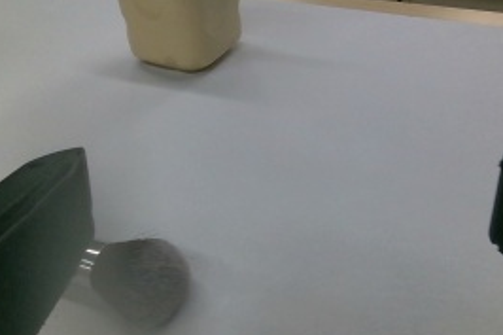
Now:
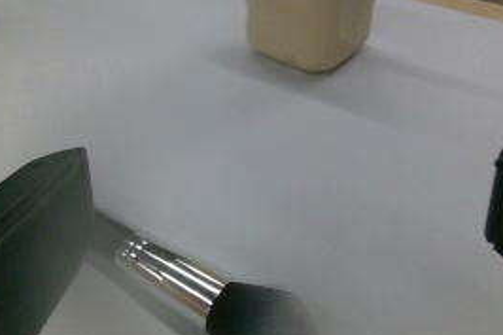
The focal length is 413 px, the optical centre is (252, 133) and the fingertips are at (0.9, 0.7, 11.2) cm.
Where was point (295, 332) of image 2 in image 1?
[162, 264]
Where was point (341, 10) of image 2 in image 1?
[205, 11]
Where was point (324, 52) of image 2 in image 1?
[197, 50]
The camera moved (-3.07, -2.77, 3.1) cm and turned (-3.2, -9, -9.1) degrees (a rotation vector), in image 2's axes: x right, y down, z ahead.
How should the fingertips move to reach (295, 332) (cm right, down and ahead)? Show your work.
In image 1: (162, 264)
Lens distortion: small
Corrected for the turn = (162, 264) rotated by (3.2, 9, 9.1) degrees = (212, 226)
Shift in y = 226 - 332 = -106 px
Pixels from centre = 226 - 133 = 93 px
Depth = (focal length × move down - pixels from centre × move ahead) / shift = (413 × (-2.77) - 93 × 3.1) / (-106) = (-1144.01 - 288.3) / (-106) = -1432.31 / (-106) = 13.5 cm
Right of the camera = (x - centre x) × depth / focal length = (295 - 252) × 13.5 / 413 = 1.4 cm
Down from the camera = (y - centre y) × depth / focal length = (332 - 133) × 13.5 / 413 = 6.5 cm
Offset = (right, down, depth) - fingertips = (1.4, 6.5, 13.5) - (0.9, 0.7, 11.2) = (0.5, 5.8, 2.3) cm
Between the fingers? no
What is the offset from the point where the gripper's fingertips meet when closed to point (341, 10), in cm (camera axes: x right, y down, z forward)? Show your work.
In image 1: (205, 11)
Lens distortion: small
Corrected for the turn = (205, 11) rotated by (3.2, 9, 9.1) degrees = (292, -15)
Shift in x = 292 - 341 = -49 px
Pixels from centre = 292 - 252 = 40 px
Depth = (focal length × move right - pixels from centre × move ahead) / shift = (413 × (-3.07) - 40 × 3.1) / (-49) = (-1267.91 - 124) / (-49) = -1391.91 / (-49) = 28.4 cm
Right of the camera = (x - centre x) × depth / focal length = (341 - 252) × 28.4 / 413 = 6.1 cm
Down from the camera = (y - centre y) × depth / focal length = (10 - 133) × 28.4 / 413 = -8.5 cm
Offset = (right, down, depth) - fingertips = (6.1, -8.5, 28.4) - (0.9, 0.7, 11.2) = (5.2, -9.2, 17.2) cm
Between the fingers? no
